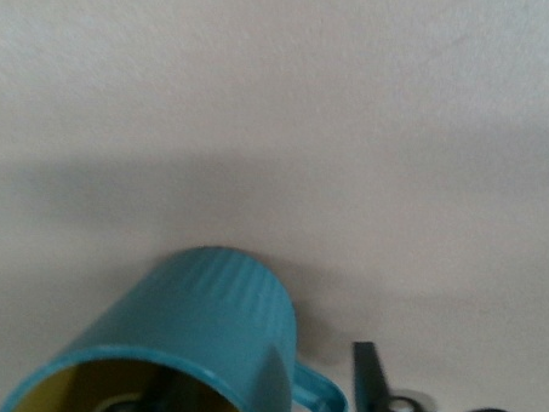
To be in line with the cup near (194,350), the fingertips should slide 2 cm to the left.
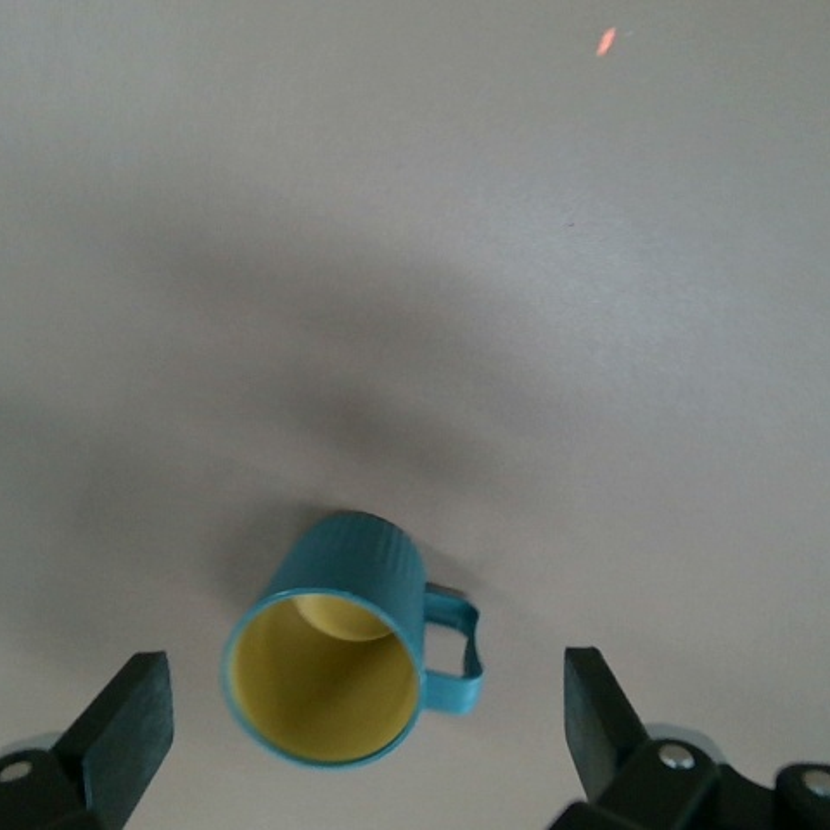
To be in line with the teal-green cup near (344,644), the fingertips should slide 2 cm to the left.
